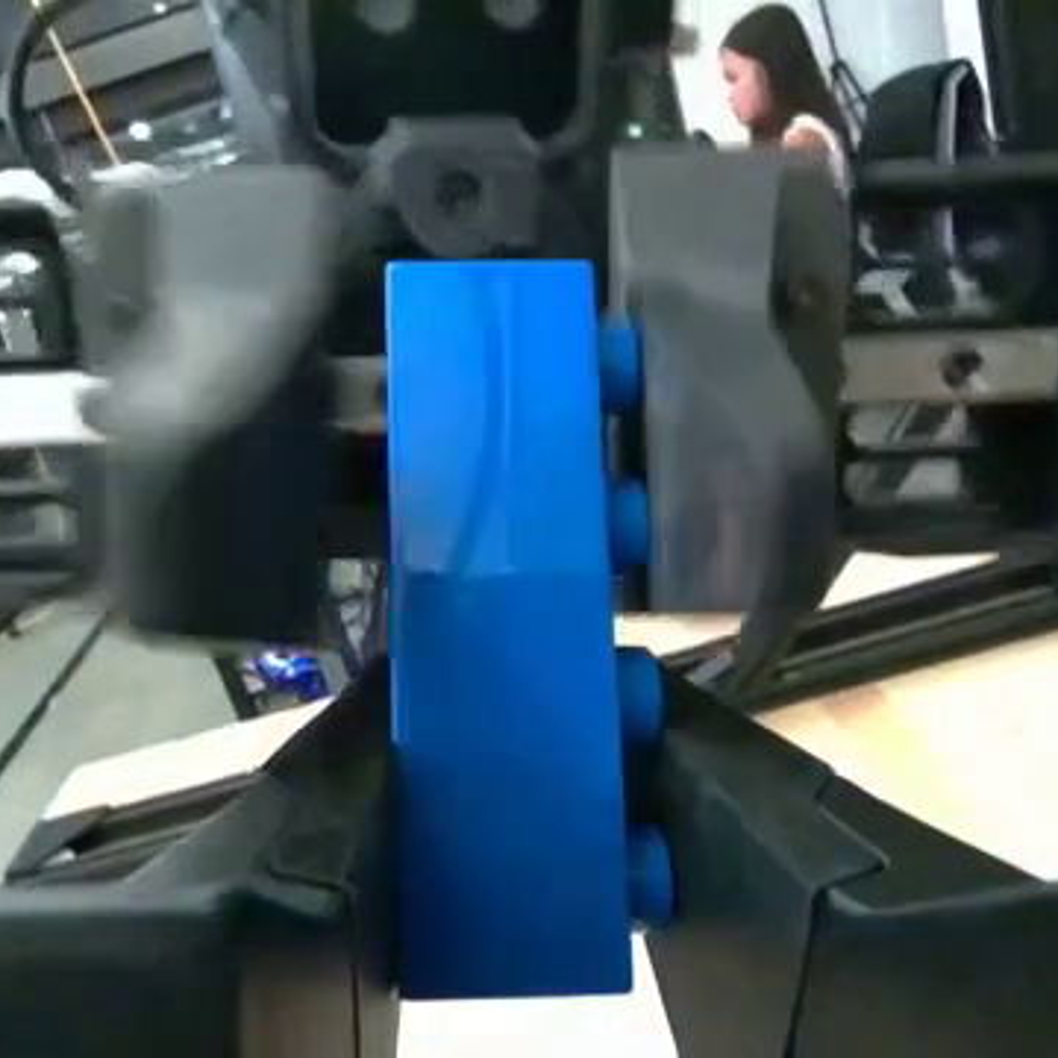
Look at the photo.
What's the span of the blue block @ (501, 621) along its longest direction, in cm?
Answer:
about 6.6cm
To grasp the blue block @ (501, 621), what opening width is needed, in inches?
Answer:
about 0.8in
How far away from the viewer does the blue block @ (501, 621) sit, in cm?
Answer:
about 8.4cm
